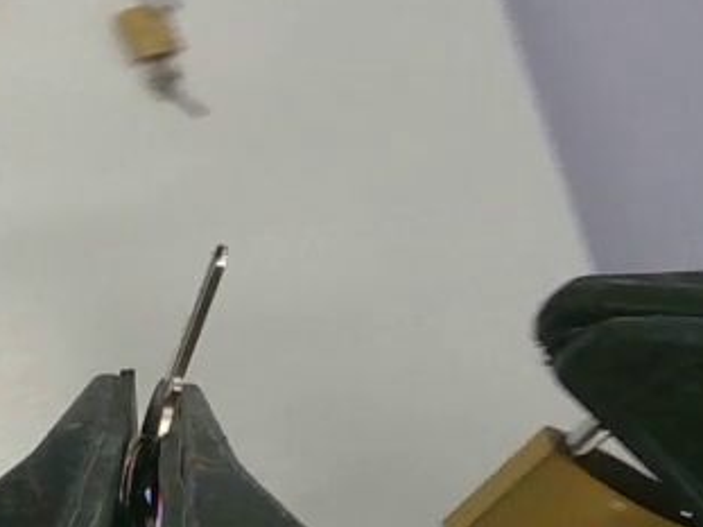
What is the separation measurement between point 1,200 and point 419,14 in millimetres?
423

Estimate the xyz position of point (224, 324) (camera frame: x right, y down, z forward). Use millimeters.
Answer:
(-63, 30, 474)

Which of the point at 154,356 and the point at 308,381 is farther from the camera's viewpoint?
the point at 308,381

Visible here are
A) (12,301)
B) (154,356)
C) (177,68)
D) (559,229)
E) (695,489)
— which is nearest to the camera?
(695,489)

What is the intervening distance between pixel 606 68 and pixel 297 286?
0.45m

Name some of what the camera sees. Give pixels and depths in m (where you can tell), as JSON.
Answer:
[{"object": "brass padlock", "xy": [557, 516], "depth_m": 0.182}, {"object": "key", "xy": [200, 317]}]

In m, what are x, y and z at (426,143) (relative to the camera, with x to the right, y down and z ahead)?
(0.047, -0.081, 0.685)

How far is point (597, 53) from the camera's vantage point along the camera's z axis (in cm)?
87.2

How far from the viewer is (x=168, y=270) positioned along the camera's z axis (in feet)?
1.49

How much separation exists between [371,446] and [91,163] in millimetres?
218

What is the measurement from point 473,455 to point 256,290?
0.640 feet

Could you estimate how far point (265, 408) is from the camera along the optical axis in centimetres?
48.0

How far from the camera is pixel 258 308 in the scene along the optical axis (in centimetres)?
49.8

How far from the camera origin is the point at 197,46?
523 millimetres

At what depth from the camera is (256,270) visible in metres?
0.51

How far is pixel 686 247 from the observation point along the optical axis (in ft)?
2.77

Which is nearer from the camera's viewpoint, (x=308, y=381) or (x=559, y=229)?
(x=308, y=381)

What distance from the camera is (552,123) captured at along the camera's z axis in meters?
0.90
